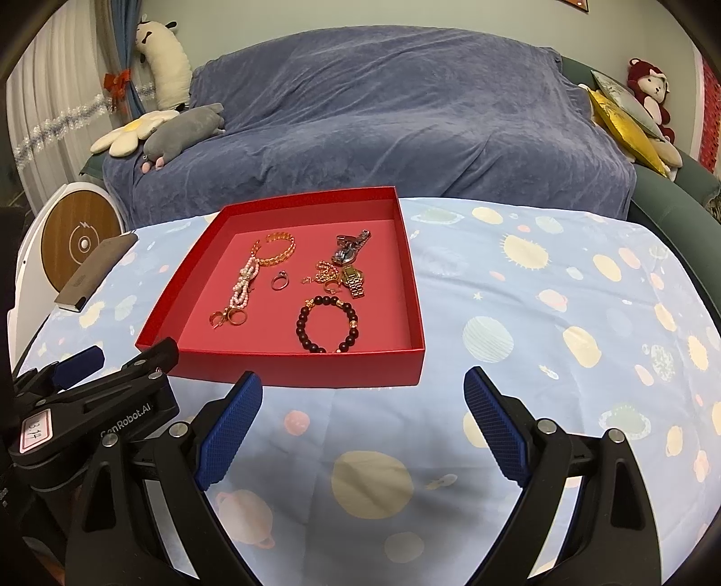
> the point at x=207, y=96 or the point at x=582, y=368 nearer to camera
the point at x=582, y=368
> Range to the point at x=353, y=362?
roughly 173 millimeters
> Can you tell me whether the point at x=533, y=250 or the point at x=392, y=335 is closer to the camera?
the point at x=392, y=335
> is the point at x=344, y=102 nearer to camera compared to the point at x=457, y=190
no
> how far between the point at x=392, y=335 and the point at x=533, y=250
roughly 223 millimeters
